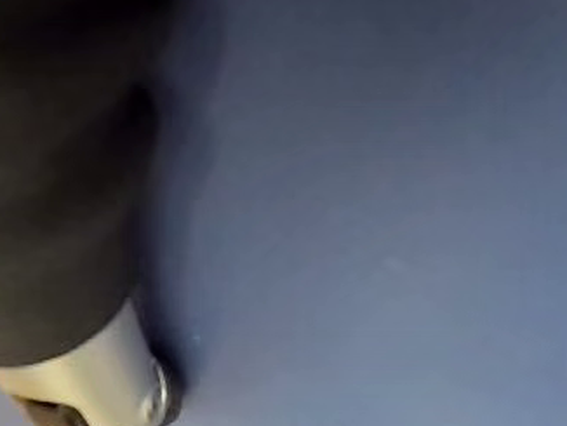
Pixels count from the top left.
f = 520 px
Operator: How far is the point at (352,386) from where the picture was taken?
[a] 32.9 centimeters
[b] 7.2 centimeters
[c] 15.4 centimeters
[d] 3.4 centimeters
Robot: [b] 7.2 centimeters
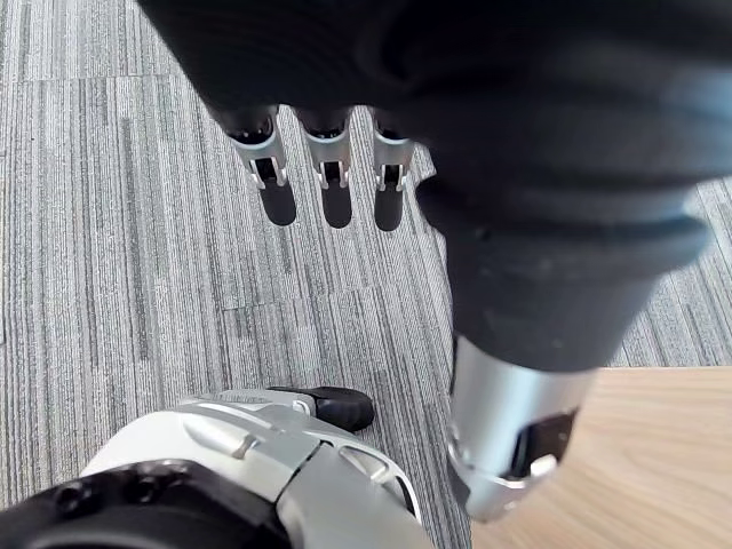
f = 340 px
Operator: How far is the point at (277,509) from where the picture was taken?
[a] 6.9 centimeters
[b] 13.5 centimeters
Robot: [b] 13.5 centimeters
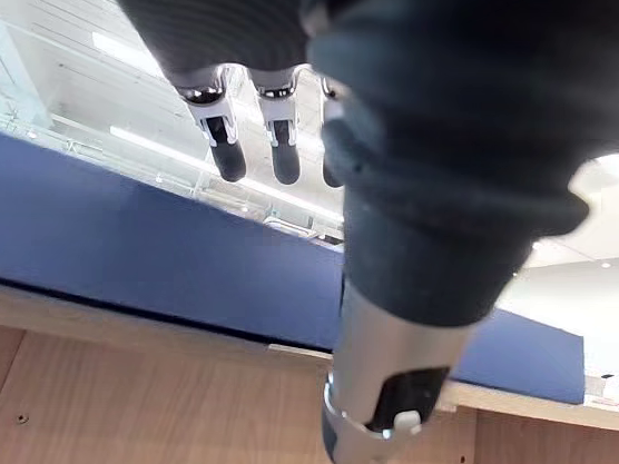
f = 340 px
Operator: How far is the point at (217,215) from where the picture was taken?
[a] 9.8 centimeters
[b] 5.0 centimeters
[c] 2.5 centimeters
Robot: [a] 9.8 centimeters
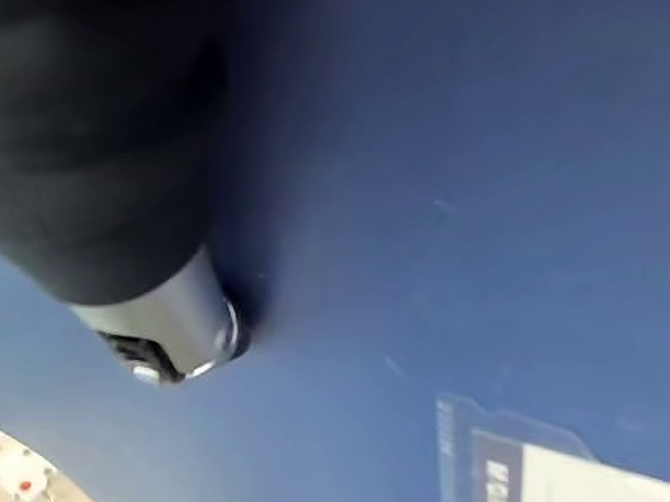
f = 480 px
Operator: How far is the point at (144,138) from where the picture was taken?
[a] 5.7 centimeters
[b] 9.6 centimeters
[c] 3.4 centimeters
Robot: [a] 5.7 centimeters
